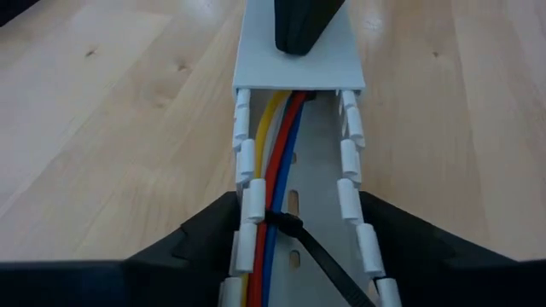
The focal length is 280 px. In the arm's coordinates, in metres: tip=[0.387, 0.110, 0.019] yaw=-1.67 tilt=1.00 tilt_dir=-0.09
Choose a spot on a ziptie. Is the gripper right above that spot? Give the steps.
Ziptie: at (293, 230)
Going straight down, the gripper lands at: (299, 214)
Gap right in the picture ~ -0.002 m
Gap up in the picture ~ -0.007 m
Picture right, in the arm's axes = (cos(yaw), sin(yaw)) = (cos(-1.67), sin(-1.67)) = (-0.099, -0.995)
Picture up, in the arm's axes = (-sin(yaw), cos(yaw)) = (0.995, -0.099)
Move = gap right * picture right + gap up * picture up = -0.002 * (-0.099, -0.995) + (-0.007) * (0.995, -0.099) = (-0.007, 0.003) m
New position = tip + move = (0.387, 0.110) + (-0.007, 0.003) = (0.380, 0.113) m
Length of the move = sqrt((-0.007)**2 + 0.003**2) = 0.008 m
Lined up (within 0.02 m)? 0.008 < 0.02, so yes
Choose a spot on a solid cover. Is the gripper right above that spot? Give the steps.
Solid cover: at (298, 63)
Going straight down, the gripper lands at: (299, 214)
Gap right in the picture ~ 0.000 m
Gap up in the picture ~ 0.043 m
Picture right, in the arm's axes = (cos(yaw), sin(yaw)) = (cos(-1.67), sin(-1.67)) = (-0.099, -0.995)
Picture up, in the arm's axes = (-sin(yaw), cos(yaw)) = (0.995, -0.099)
Move = gap right * picture right + gap up * picture up = 0.000 * (-0.099, -0.995) + 0.043 * (0.995, -0.099) = (0.043, -0.004) m
New position = tip + move = (0.387, 0.110) + (0.043, -0.004) = (0.430, 0.106) m
Length of the move = sqrt(0.043**2 + (-0.004)**2) = 0.043 m
Lined up (within 0.02 m)? 0.043 >= 0.02, so no
